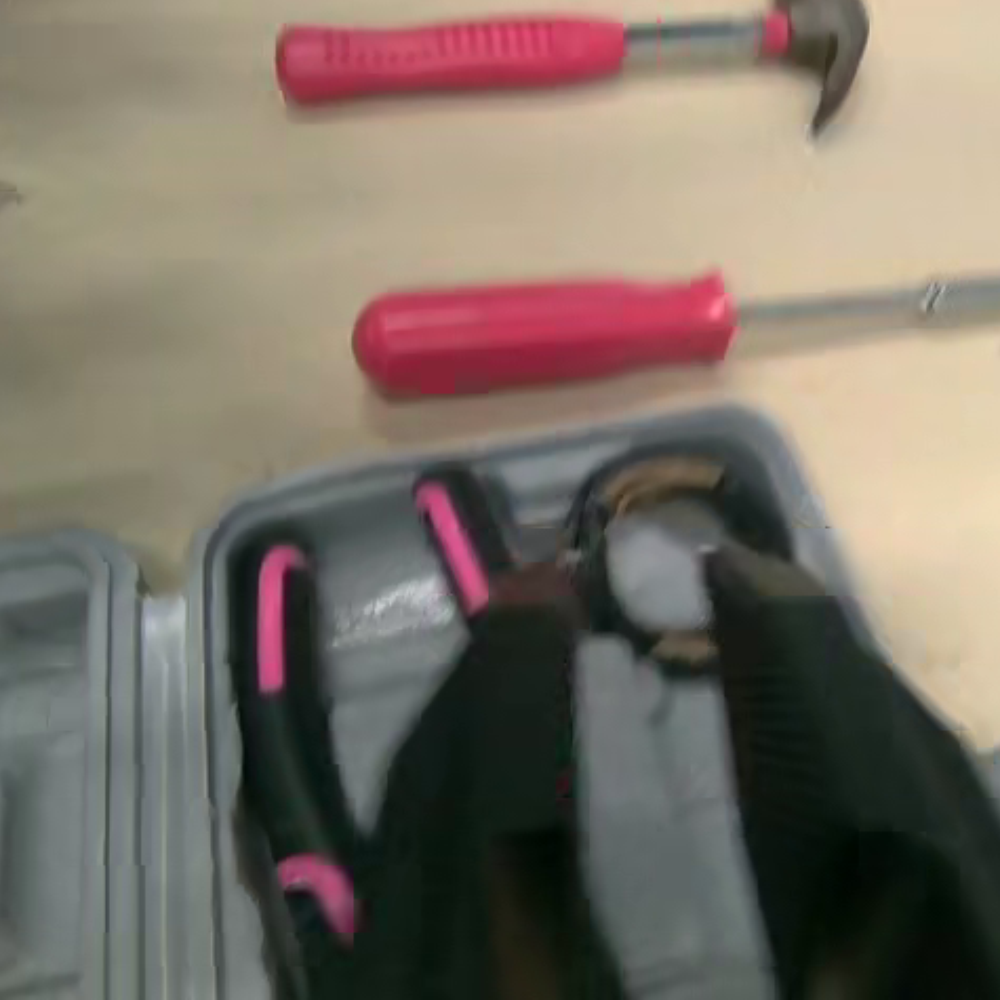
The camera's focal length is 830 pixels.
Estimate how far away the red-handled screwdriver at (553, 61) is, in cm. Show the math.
Actual size ≈ 18.3 cm
Opposite edges: (276, 61), (857, 61)
Size in the image = 857 - 276 = 581 px
Depth = focal length × actual size / size in the image = 830 × 18.3 / 581 = 26.1 cm
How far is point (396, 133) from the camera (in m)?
0.261
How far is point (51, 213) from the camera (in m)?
0.238
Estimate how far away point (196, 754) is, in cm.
14.7
